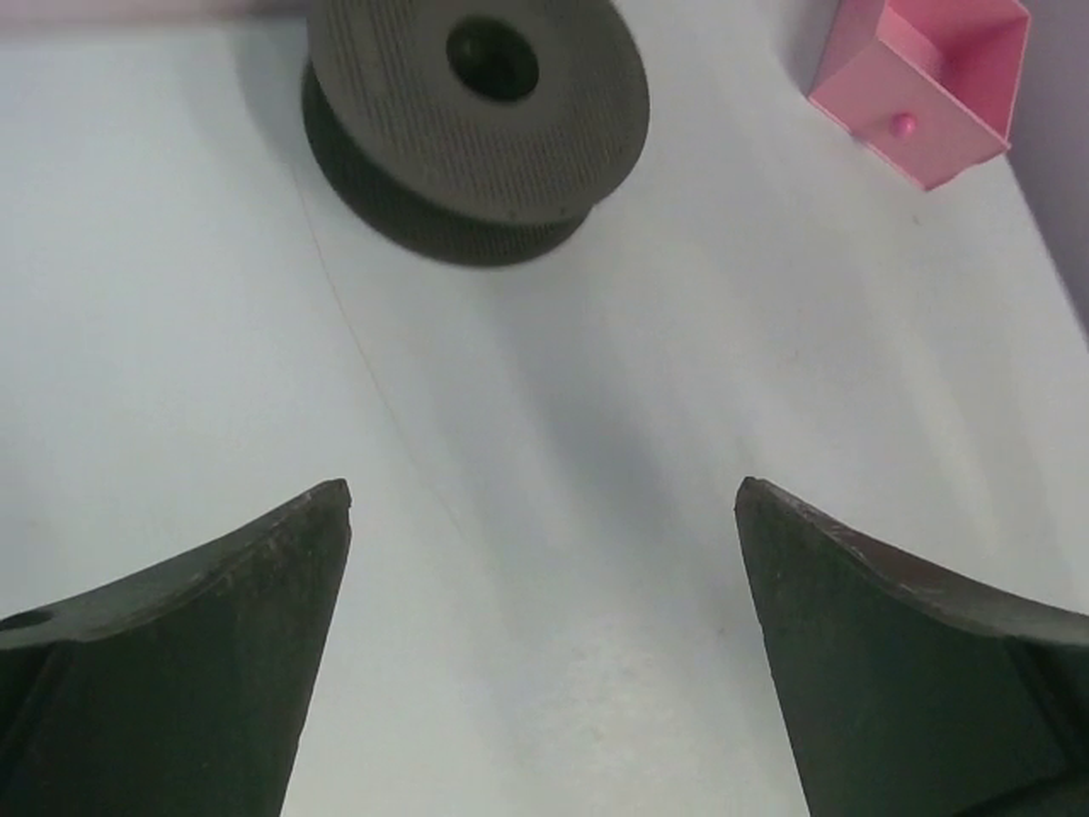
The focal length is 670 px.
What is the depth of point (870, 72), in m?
0.53
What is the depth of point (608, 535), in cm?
41.4
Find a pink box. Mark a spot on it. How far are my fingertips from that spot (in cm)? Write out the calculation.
Where the fingertips would meet: pixel (542, 493), depth: about 14.9 cm
Pink box: pixel (921, 75), depth: about 51.6 cm
Ahead = object depth - fingertip depth = 51.6 - 14.9 = 36.7 cm
Right of the fingertips: about 29.3 cm
Down from the fingertips: about -28.3 cm
Distance = sqrt(ahead^2 + right^2 + down^2) = sqrt(36.7^2 + 29.3^2 + (-28.3)^2) = 54.8 cm
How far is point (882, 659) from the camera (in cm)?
8.5
